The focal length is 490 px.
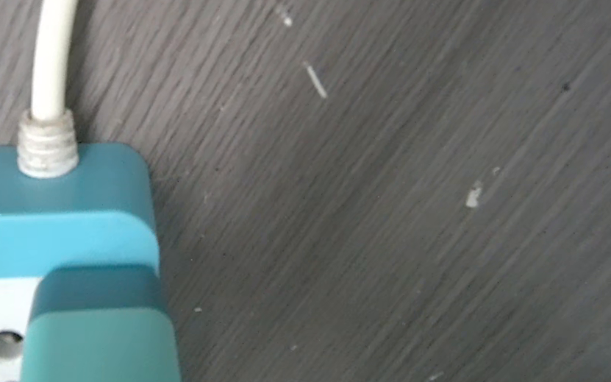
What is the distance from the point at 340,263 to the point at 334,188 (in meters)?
0.023

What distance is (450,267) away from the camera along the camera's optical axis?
0.168 m

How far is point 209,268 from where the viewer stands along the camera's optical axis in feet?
0.463

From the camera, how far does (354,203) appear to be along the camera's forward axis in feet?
0.483

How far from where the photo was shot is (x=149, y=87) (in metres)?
0.112

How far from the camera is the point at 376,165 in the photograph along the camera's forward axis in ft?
0.473

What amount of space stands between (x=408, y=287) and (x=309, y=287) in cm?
2.9

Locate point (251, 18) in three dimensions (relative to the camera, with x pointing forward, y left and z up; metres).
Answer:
(0.114, 0.012, 0.037)

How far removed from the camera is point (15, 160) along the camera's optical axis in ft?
0.326

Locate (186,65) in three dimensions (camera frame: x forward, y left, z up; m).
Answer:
(0.113, 0.028, 0.028)

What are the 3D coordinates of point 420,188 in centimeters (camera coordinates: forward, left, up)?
(15.2, -2.8, 0.2)

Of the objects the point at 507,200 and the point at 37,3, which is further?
the point at 507,200

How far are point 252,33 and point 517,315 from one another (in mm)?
120

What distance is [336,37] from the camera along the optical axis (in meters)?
0.124

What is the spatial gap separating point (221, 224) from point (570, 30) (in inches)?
3.75

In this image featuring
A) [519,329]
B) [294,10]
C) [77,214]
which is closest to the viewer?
[77,214]

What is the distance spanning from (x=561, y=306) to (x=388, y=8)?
0.109 meters

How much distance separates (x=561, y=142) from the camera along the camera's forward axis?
0.525 ft

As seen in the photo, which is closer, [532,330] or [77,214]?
[77,214]

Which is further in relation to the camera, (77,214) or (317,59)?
(317,59)

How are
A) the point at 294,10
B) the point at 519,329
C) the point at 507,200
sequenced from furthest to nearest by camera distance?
the point at 519,329 → the point at 507,200 → the point at 294,10

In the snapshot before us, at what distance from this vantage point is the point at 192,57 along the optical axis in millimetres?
113

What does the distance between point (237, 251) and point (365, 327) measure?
4.9cm
